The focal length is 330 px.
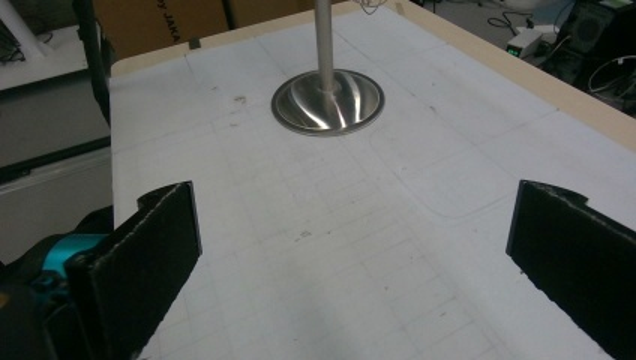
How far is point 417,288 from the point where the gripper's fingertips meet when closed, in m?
0.176

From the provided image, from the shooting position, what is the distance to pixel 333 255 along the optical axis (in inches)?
10.92

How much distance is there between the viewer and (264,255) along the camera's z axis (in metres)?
0.282

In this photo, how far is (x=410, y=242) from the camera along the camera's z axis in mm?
281

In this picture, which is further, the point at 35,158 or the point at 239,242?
the point at 35,158

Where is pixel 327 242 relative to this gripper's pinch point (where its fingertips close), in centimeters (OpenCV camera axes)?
(0.0, 4.9, 17.4)

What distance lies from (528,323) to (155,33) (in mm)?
1958

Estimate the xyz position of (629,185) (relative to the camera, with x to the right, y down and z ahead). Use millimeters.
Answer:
(293, 6, 305)

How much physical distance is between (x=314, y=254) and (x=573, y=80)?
1.604m

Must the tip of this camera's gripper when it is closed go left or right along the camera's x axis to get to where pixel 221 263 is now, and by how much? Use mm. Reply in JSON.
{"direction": "left", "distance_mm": 92}

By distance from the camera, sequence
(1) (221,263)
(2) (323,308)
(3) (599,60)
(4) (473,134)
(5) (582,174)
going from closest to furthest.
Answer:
(2) (323,308) < (1) (221,263) < (5) (582,174) < (4) (473,134) < (3) (599,60)

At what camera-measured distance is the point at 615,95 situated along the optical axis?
134.3 centimetres

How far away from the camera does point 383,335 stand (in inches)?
9.15

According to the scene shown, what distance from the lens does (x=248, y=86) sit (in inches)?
18.37

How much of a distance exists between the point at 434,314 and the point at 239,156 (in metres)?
0.250

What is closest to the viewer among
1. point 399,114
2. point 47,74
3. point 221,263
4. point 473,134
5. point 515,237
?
point 515,237

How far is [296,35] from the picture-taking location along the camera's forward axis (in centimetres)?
56.6

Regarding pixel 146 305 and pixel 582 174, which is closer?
pixel 146 305

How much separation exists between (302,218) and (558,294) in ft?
0.789

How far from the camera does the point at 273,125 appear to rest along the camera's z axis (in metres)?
0.403

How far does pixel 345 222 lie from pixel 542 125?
10.29 inches

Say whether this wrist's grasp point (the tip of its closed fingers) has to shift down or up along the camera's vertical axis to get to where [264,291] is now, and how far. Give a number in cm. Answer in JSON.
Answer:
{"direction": "down", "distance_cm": 8.4}

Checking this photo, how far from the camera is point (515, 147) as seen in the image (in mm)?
348

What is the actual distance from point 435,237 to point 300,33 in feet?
1.437

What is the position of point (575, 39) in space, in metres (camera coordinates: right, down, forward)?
(1.048, -0.569, 1.319)

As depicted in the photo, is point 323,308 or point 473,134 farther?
point 473,134

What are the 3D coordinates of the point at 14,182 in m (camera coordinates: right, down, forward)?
(-1.182, 0.012, 1.260)
